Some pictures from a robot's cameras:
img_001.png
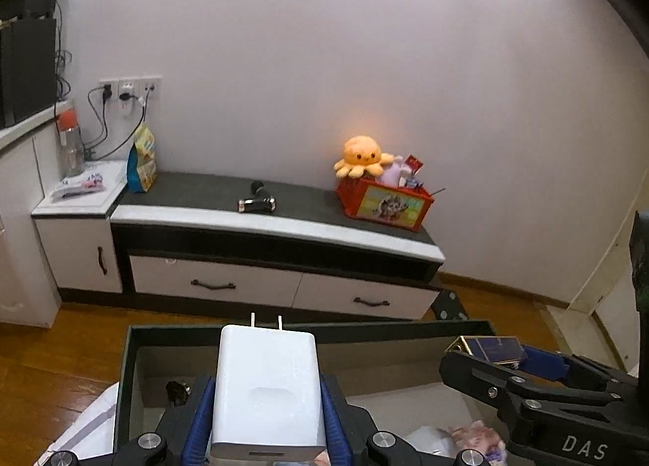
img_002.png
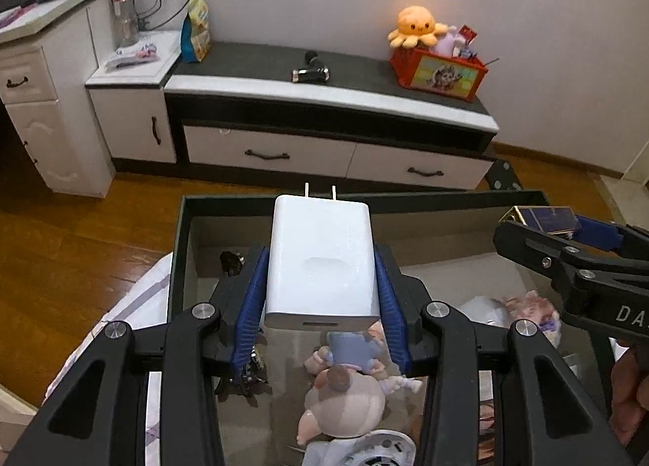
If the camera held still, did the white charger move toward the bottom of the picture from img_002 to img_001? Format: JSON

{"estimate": "yes"}

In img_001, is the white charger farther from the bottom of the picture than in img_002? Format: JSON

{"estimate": "no"}

